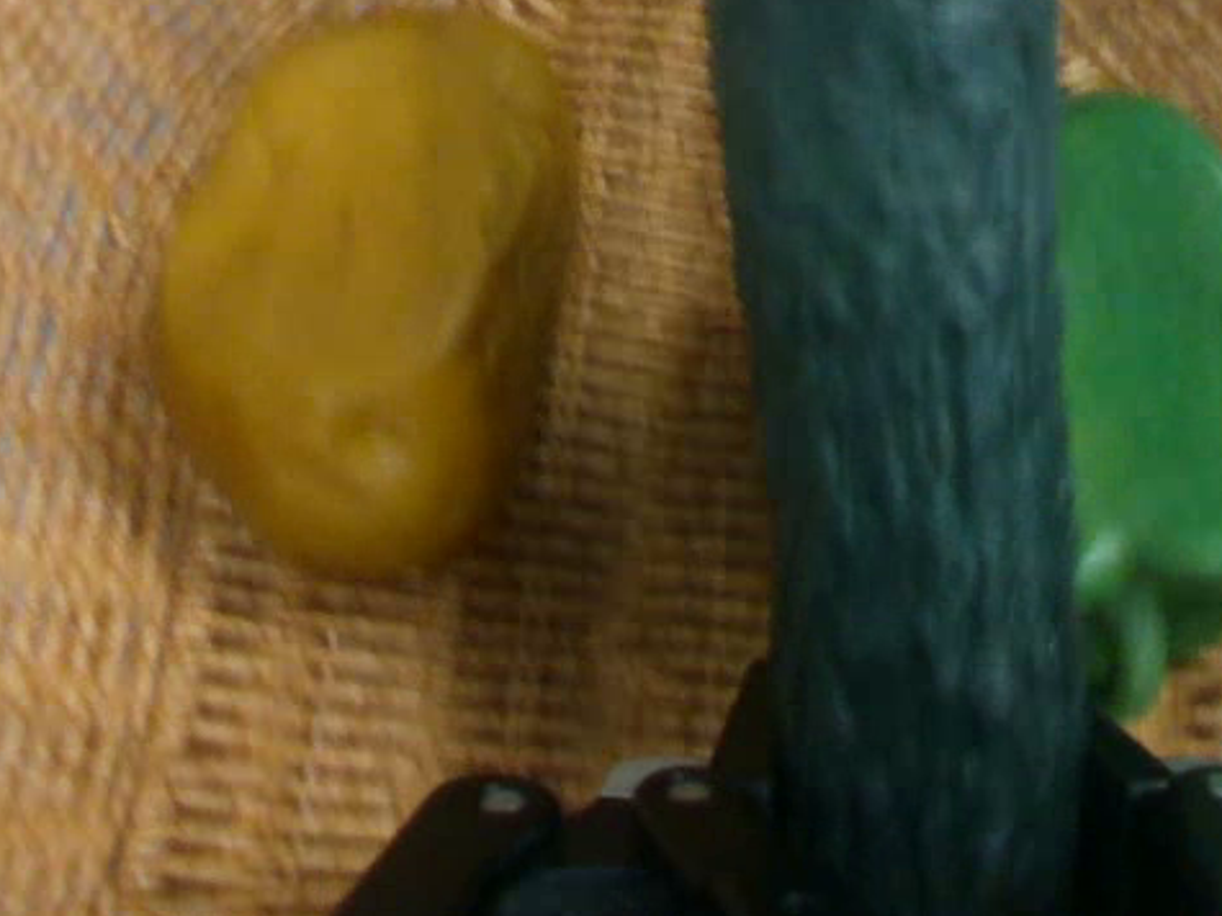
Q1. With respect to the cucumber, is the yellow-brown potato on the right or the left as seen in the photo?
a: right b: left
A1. b

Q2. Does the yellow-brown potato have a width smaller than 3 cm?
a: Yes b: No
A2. b

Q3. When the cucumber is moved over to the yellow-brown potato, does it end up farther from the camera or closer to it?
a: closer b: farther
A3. b

